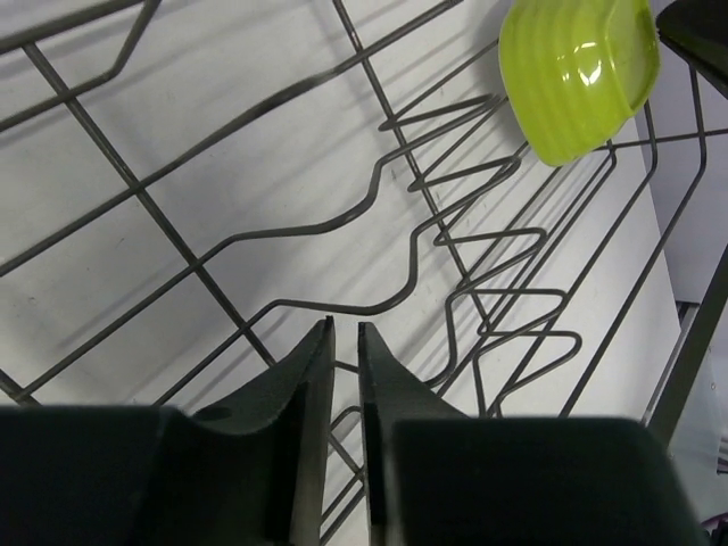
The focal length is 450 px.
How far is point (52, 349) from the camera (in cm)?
14.6
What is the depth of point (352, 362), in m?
0.226
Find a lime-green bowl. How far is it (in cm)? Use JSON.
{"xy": [580, 59], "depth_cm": 22.7}
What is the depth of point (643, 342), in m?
0.464
